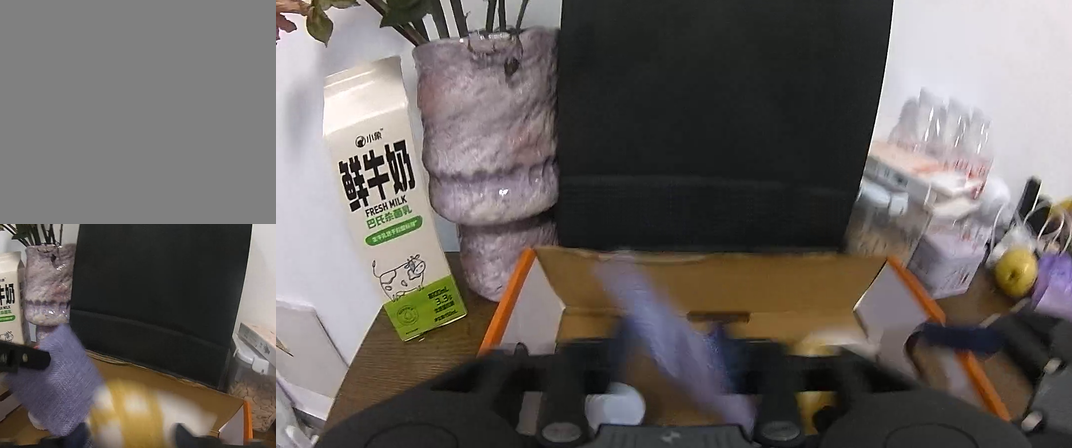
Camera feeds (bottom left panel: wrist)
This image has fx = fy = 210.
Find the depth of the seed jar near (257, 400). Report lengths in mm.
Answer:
Roughly 264 mm.
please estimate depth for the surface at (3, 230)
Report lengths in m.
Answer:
Looks like 0.298 m.
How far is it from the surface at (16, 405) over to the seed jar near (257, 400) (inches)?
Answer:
They're about 14.3 in apart.
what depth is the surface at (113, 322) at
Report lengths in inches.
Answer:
Maybe 12.4 in.
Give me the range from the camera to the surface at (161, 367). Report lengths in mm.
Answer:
The surface at (161, 367) sits about 304 mm away.
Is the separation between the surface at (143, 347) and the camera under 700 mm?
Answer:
Yep.
